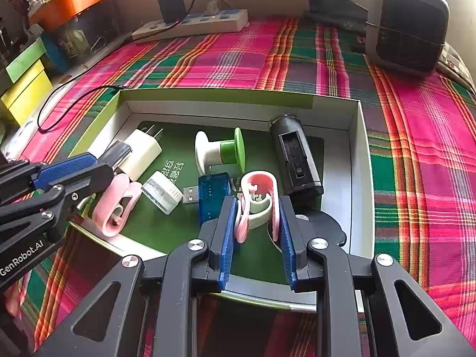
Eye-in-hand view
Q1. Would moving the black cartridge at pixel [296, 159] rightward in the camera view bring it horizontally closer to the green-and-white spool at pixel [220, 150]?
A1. no

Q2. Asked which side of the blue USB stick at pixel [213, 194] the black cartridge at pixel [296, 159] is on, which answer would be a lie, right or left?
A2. left

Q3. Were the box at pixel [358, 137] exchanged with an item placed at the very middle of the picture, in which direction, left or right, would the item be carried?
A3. right

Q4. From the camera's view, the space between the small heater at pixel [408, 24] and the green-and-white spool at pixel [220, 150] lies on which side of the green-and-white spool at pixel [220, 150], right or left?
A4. right

